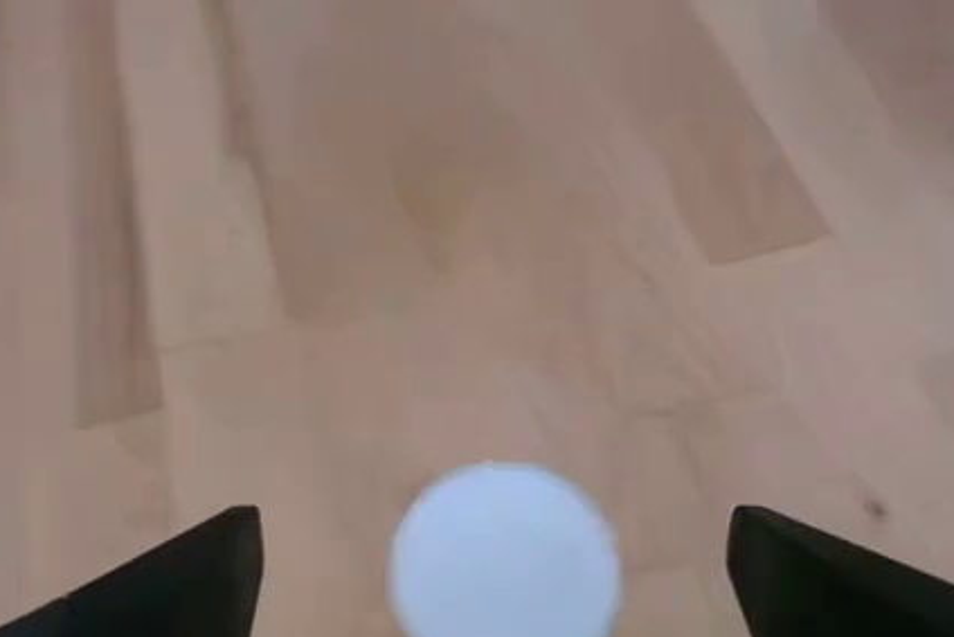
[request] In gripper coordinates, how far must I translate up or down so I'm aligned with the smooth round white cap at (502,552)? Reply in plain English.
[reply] In gripper coordinates, the vertical correction needed to align with the smooth round white cap at (502,552) is 2.0 cm down.
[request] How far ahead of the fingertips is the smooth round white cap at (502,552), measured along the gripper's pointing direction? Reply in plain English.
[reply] Measured along the approach axis, the fingertips are short of the smooth round white cap at (502,552) by 2.8 cm.
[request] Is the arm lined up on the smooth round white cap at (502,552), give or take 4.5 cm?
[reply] yes
